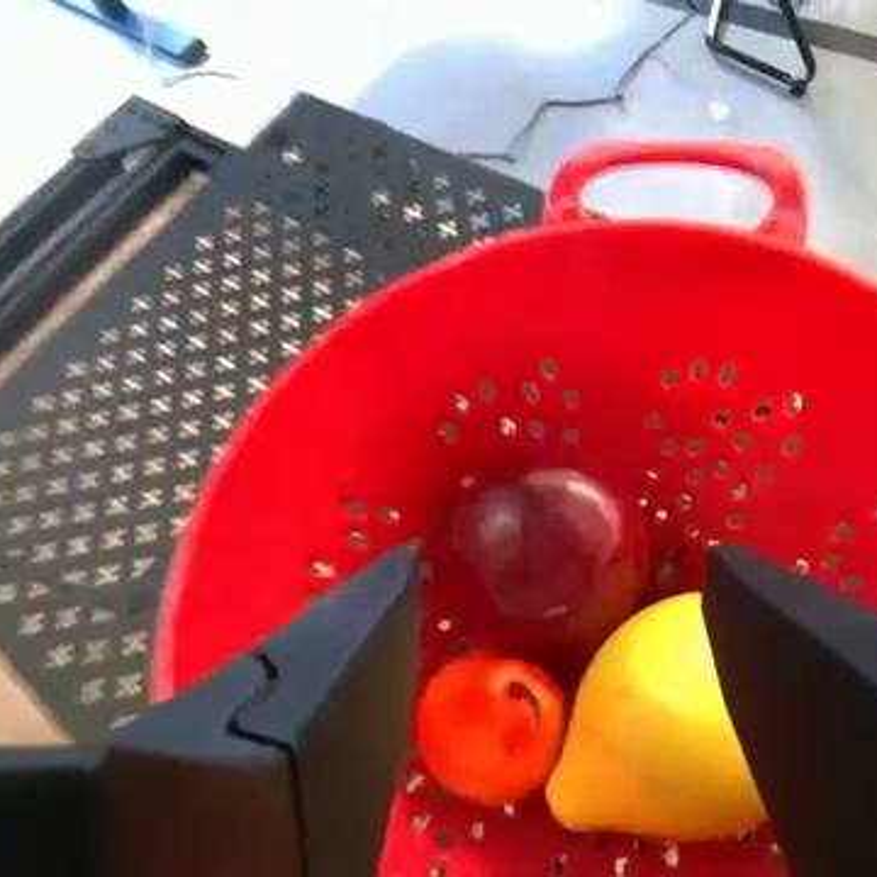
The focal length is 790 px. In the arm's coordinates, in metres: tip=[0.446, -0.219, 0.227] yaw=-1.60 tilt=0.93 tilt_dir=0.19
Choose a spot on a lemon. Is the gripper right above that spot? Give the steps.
Lemon: pixel (649, 780)
Going straight down, the gripper lands at: (625, 663)
Offset right in the picture ≈ 0.003 m
Offset up in the picture ≈ -0.020 m
Picture right, in the arm's axes = (cos(yaw), sin(yaw)) = (cos(-1.60), sin(-1.60)) = (-0.029, -1.000)
Picture up, in the arm's axes = (-sin(yaw), cos(yaw)) = (1.000, -0.029)
Move = offset right × picture right + offset up × picture up = 0.003 × (-0.029, -1.000) + (-0.020) × (1.000, -0.029) = (-0.020, -0.002) m
Target = tip + move = (0.446, -0.219) + (-0.020, -0.002) = (0.426, -0.221) m
Length of the move = √((-0.020)² + (-0.002)²) = 0.02010 m
Lined up (within 0.02 m)? 0.02010 ≥ 0.02, so no
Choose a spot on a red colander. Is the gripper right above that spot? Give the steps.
Red colander: pixel (656, 354)
Going straight down, the gripper lands at: (625, 663)
Offset right in the picture ≈ 0.013 m
Offset up in the picture ≈ 0.067 m
Picture right, in the arm's axes = (cos(yaw), sin(yaw)) = (cos(-1.60), sin(-1.60)) = (-0.029, -1.000)
Picture up, in the arm's axes = (-sin(yaw), cos(yaw)) = (1.000, -0.029)
Move = offset right × picture right + offset up × picture up = 0.013 × (-0.029, -1.000) + 0.067 × (1.000, -0.029) = (0.067, -0.015) m
Target = tip + move = (0.446, -0.219) + (0.067, -0.015) = (0.513, -0.234) m
Length of the move = √(0.067² + (-0.015)²) = 0.069 m
Lined up (within 0.02 m)? 0.069 ≥ 0.02, so no
